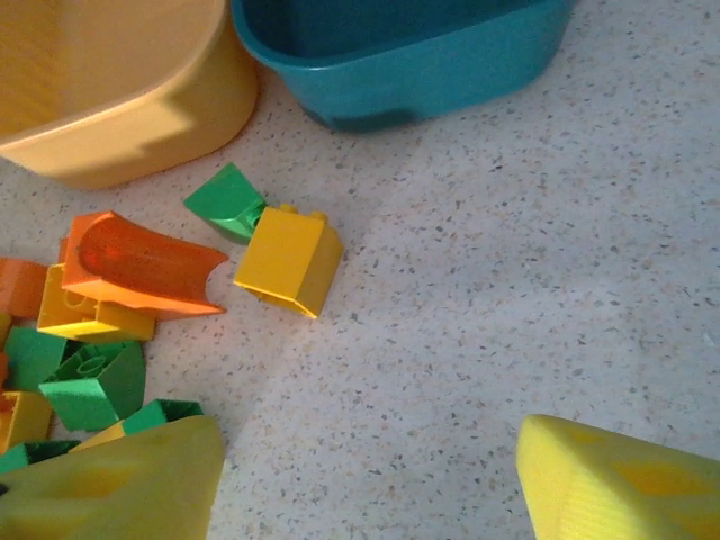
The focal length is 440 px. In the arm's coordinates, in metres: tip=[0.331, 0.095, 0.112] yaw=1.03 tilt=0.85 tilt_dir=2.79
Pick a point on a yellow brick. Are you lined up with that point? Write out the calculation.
Yellow brick: at (288, 262)
Going straight down, the gripper lands at: (418, 440)
Offset right in the image ≈ -0.048 m
Offset up in the image ≈ 0.073 m
Image right, in the arm's axes = (cos(yaw), sin(yaw)) = (cos(1.03), sin(1.03)) = (0.515, 0.857)
Image up, in the arm's axes = (-sin(yaw), cos(yaw)) = (-0.857, 0.515)
Move = offset right × image right + offset up × image up = -0.048 × (0.515, 0.857) + 0.073 × (-0.857, 0.515) = (-0.087, -0.004) m
Target = tip + move = (0.331, 0.095) + (-0.087, -0.004) = (0.244, 0.091) m
Length of the move = √((-0.087)² + (-0.004)²) = 0.087 m
Lined up (within 0.02 m)? 0.087 ≥ 0.02, so no
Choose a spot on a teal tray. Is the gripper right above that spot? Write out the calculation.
Teal tray: at (394, 55)
Going straight down, the gripper lands at: (418, 440)
Offset right in the image ≈ 0.005 m (measured in the arm's xy plane; from this camera angle, the point appears left of the landing spot)
Offset up in the image ≈ 0.145 m
Image right, in the arm's axes = (cos(yaw), sin(yaw)) = (cos(1.03), sin(1.03)) = (0.515, 0.857)
Image up, in the arm's axes = (-sin(yaw), cos(yaw)) = (-0.857, 0.515)
Move = offset right × image right + offset up × image up = 0.005 × (0.515, 0.857) + 0.145 × (-0.857, 0.515) = (-0.122, 0.079) m
Target = tip + move = (0.331, 0.095) + (-0.122, 0.079) = (0.209, 0.174) m
Length of the move = √((-0.122)² + 0.079²) = 0.145 m
Lined up (within 0.02 m)? 0.145 ≥ 0.02, so no
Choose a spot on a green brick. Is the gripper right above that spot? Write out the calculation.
Green brick: at (228, 203)
Going straight down, the gripper lands at: (418, 440)
Offset right in the image ≈ -0.079 m
Offset up in the image ≈ 0.105 m
Image right, in the arm's axes = (cos(yaw), sin(yaw)) = (cos(1.03), sin(1.03)) = (0.515, 0.857)
Image up, in the arm's axes = (-sin(yaw), cos(yaw)) = (-0.857, 0.515)
Move = offset right × image right + offset up × image up = -0.079 × (0.515, 0.857) + 0.105 × (-0.857, 0.515) = (-0.131, -0.014) m
Target = tip + move = (0.331, 0.095) + (-0.131, -0.014) = (0.200, 0.081) m
Length of the move = √((-0.131)² + (-0.014)²) = 0.132 m
Lined up (within 0.02 m)? 0.132 ≥ 0.02, so no
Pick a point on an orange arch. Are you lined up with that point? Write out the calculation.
Orange arch: at (135, 266)
Going straight down, the gripper lands at: (418, 440)
Offset right in the image ≈ -0.118 m
Offset up in the image ≈ 0.075 m
Image right, in the arm's axes = (cos(yaw), sin(yaw)) = (cos(1.03), sin(1.03)) = (0.515, 0.857)
Image up, in the arm's axes = (-sin(yaw), cos(yaw)) = (-0.857, 0.515)
Move = offset right × image right + offset up × image up = -0.118 × (0.515, 0.857) + 0.075 × (-0.857, 0.515) = (-0.125, -0.063) m
Target = tip + move = (0.331, 0.095) + (-0.125, -0.063) = (0.206, 0.032) m
Length of the move = √((-0.125)² + (-0.063)²) = 0.140 m
Lined up (within 0.02 m)? 0.140 ≥ 0.02, so no
